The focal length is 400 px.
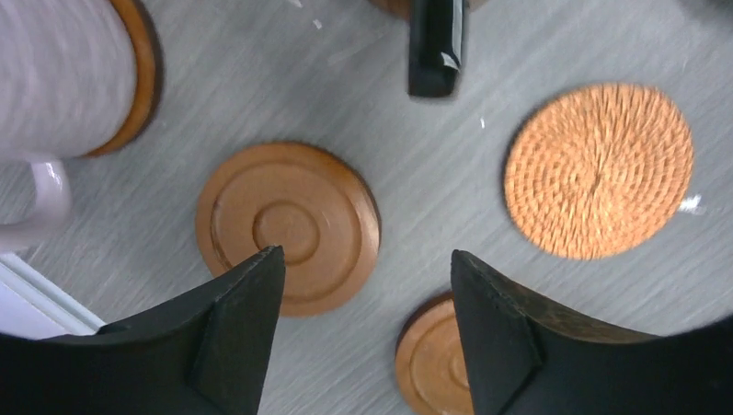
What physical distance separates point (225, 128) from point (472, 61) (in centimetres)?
14.1

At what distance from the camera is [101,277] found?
265 mm

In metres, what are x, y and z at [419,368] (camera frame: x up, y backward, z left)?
(-0.104, -0.256, -0.035)

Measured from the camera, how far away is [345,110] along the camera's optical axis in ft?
0.722

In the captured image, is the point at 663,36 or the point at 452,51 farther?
the point at 663,36

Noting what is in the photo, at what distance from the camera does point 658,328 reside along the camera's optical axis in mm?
245

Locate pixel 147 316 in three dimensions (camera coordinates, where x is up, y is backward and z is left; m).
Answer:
(-0.023, -0.084, 0.046)

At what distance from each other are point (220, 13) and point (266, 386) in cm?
24.2

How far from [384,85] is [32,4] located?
0.151 meters

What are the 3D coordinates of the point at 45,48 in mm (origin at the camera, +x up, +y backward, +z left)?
(63, -157, 126)

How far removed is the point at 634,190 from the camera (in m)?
0.217

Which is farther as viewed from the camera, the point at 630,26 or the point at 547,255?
the point at 547,255

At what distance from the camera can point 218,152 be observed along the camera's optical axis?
0.764 ft

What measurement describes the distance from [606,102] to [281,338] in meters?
0.241

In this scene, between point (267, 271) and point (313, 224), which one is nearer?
point (267, 271)

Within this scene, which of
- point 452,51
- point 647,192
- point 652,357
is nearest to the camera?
point 652,357

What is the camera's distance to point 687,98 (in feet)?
0.668

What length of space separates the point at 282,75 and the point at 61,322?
241 millimetres

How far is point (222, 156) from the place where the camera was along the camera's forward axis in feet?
0.767

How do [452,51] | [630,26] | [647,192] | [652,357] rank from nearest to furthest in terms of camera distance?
[652,357] → [452,51] → [630,26] → [647,192]

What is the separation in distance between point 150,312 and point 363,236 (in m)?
0.152

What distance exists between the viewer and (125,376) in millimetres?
55

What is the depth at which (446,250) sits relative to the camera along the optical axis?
24.0cm
